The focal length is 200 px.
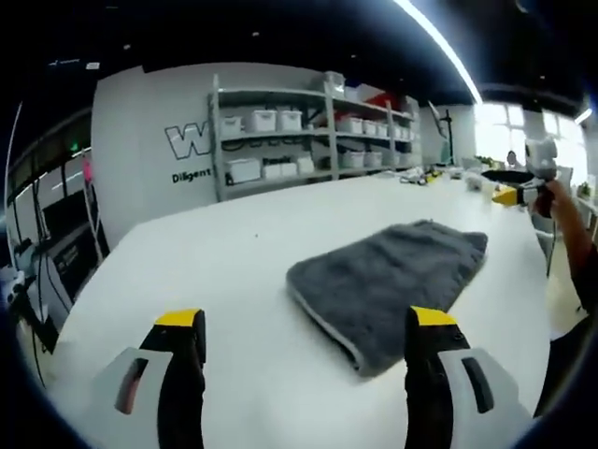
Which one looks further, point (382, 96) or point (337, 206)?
point (382, 96)

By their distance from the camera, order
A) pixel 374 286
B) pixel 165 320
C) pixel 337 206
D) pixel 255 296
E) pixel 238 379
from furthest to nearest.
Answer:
pixel 337 206 → pixel 255 296 → pixel 374 286 → pixel 238 379 → pixel 165 320

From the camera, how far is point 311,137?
10.011 ft

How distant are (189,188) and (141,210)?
0.73 m

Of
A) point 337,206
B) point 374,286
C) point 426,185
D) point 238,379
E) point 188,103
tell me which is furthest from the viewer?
point 188,103

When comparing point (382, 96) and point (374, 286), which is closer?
point (374, 286)

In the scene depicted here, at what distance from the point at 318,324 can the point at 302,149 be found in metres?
3.12

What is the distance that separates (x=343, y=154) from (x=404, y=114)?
1.85m

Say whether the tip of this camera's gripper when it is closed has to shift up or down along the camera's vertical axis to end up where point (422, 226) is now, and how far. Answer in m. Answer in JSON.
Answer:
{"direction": "up", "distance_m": 0.044}

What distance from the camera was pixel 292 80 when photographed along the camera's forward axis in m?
2.67

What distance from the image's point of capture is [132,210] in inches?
71.53

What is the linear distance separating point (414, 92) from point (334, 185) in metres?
4.87

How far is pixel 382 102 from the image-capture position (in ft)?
12.67

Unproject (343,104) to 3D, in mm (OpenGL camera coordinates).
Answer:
(649, 1902, -2701)

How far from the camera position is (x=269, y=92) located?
1.96 metres

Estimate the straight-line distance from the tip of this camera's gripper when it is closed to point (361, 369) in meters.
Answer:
0.09

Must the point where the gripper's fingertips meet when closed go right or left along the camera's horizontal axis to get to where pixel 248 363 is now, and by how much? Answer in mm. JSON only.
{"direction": "left", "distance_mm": 50}

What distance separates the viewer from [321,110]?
9.818ft

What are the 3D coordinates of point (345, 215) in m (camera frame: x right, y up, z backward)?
(0.122, 0.024, -0.561)

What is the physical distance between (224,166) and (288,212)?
1.96m

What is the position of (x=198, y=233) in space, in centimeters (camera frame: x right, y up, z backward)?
(-30.5, -2.8, -52.5)

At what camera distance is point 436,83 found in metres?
2.93

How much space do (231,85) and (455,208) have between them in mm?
2981

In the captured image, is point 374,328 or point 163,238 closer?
point 374,328

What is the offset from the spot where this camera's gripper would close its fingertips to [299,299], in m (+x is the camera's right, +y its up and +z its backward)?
(-0.001, -0.034, -0.086)

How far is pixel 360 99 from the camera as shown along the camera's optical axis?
11.684ft

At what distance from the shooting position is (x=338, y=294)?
207mm
